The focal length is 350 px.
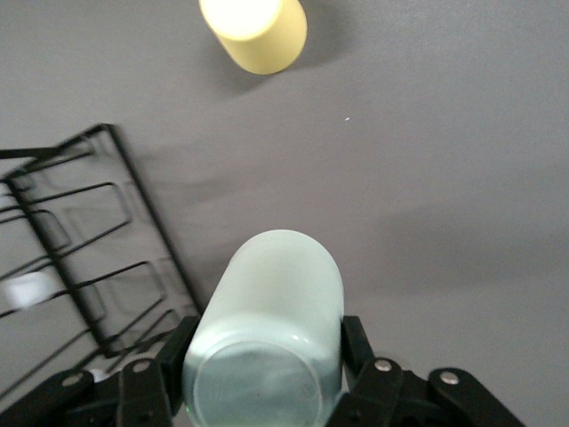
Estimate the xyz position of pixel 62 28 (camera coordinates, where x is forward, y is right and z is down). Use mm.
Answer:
(325, -214, -177)

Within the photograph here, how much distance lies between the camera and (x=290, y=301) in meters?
0.127

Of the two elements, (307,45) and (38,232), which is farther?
(38,232)

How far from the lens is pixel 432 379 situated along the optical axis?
105 millimetres

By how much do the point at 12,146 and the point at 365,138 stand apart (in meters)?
0.361

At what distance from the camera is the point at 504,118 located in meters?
0.306

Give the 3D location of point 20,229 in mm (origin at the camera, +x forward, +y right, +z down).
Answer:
(373, -292, 16)

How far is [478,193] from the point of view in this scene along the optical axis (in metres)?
0.322

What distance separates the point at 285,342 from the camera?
11.2 cm

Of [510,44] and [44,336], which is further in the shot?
[44,336]

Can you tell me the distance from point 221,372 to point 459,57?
317 mm

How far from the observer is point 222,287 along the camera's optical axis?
14.9 centimetres

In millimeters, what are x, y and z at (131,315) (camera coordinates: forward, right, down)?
(385, -175, 113)

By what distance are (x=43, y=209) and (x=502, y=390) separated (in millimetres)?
529

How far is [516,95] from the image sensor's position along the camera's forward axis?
0.987 ft

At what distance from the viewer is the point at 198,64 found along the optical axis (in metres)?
0.321

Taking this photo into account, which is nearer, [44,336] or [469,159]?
[469,159]

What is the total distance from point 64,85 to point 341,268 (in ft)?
1.085

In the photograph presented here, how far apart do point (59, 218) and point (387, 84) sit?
0.362 meters

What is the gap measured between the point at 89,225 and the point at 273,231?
0.872 feet

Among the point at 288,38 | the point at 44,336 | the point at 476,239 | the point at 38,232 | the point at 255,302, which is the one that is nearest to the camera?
the point at 255,302

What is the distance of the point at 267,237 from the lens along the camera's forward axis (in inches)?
7.46

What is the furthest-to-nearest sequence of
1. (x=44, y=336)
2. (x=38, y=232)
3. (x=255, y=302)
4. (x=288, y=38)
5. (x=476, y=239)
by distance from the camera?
1. (x=44, y=336)
2. (x=38, y=232)
3. (x=476, y=239)
4. (x=288, y=38)
5. (x=255, y=302)
